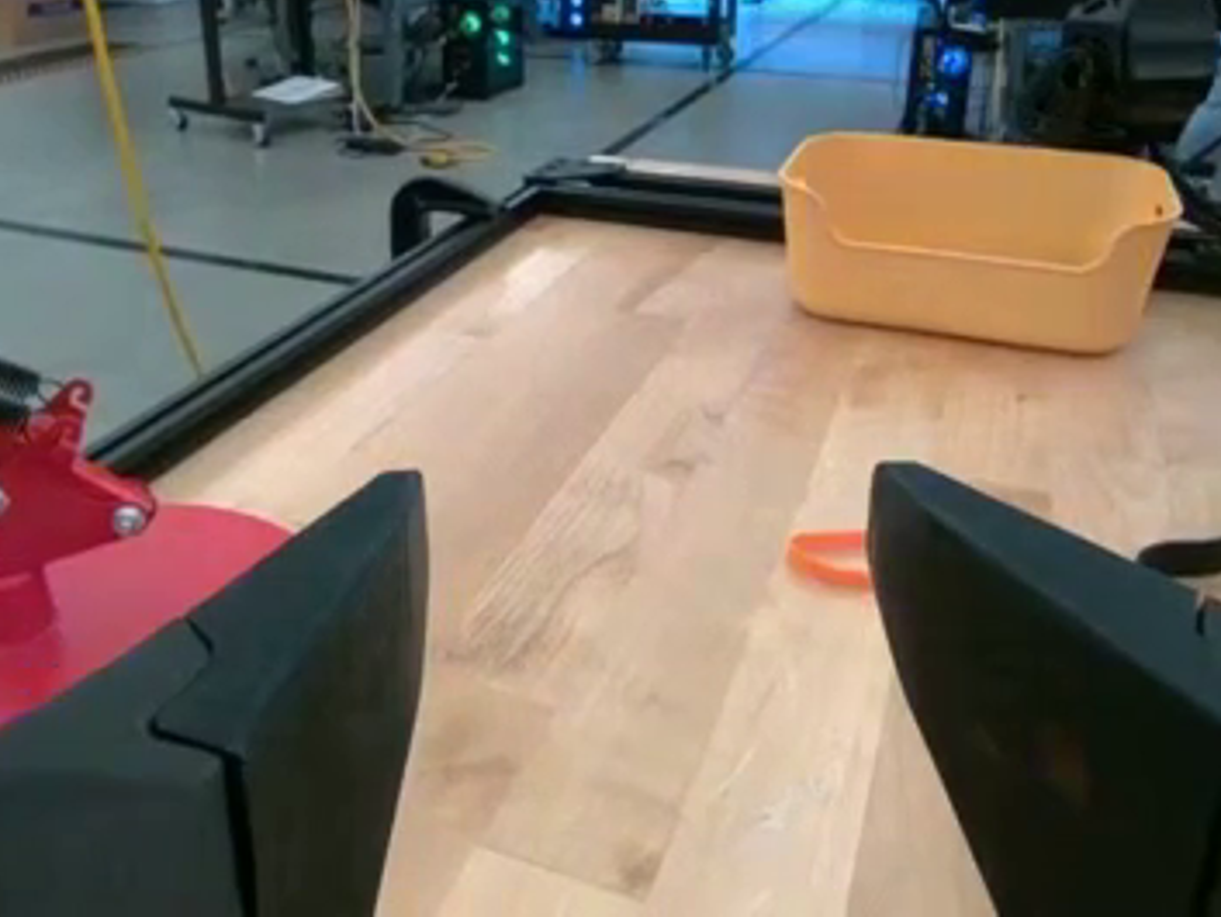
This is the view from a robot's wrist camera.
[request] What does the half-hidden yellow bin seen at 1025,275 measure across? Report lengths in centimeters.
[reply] 18.3
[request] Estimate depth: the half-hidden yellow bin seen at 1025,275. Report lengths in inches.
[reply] 22.4
